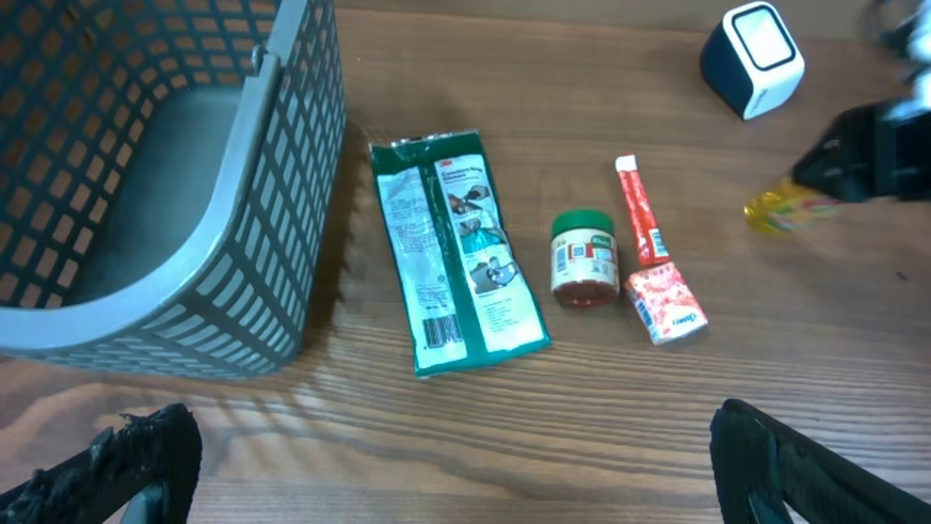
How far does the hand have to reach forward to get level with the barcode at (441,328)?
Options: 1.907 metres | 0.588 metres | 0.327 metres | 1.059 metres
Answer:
0.327 metres
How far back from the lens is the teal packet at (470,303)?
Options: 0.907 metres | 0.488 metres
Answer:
0.488 metres
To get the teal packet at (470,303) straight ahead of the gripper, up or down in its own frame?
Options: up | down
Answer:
down
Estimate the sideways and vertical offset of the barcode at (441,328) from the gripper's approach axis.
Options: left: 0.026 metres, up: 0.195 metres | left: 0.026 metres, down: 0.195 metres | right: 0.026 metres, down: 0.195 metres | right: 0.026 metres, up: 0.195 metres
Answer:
left: 0.026 metres, down: 0.195 metres
